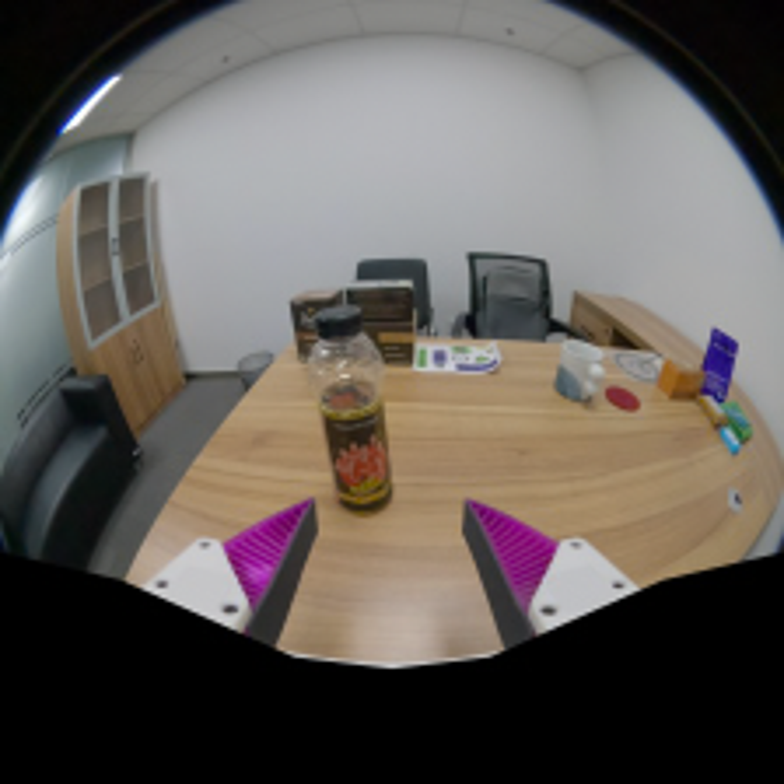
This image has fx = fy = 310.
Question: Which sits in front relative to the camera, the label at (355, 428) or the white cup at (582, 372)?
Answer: The label.

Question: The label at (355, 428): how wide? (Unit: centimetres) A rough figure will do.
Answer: ~6 cm.

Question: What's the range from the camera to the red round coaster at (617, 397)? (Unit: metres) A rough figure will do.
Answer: ~0.51 m.

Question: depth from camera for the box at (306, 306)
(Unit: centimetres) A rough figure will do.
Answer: ~61 cm.

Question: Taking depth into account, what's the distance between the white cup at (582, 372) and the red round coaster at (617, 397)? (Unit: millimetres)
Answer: ~140 mm.

